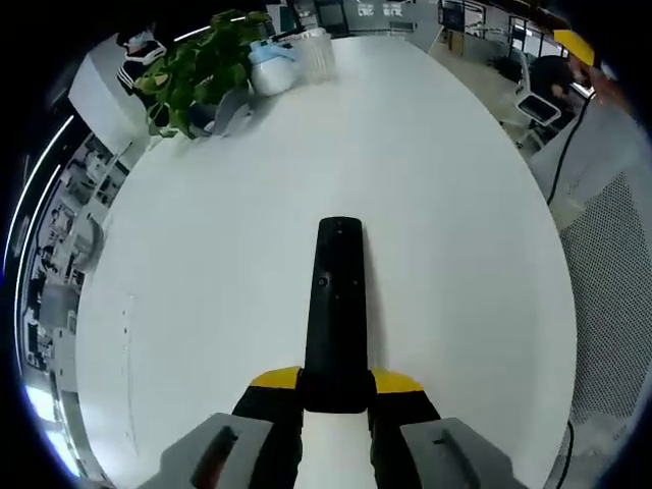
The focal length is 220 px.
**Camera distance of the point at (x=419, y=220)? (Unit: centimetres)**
Approximately 18.9 centimetres.

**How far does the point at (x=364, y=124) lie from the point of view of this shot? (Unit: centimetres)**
Approximately 26.2 centimetres.

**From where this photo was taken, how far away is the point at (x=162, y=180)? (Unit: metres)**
Approximately 0.346 metres.

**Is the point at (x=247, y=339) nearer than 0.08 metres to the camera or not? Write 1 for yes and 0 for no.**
0

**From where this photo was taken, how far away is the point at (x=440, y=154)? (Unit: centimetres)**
Approximately 21.7 centimetres.

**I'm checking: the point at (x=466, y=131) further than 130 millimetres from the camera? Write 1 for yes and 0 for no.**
1

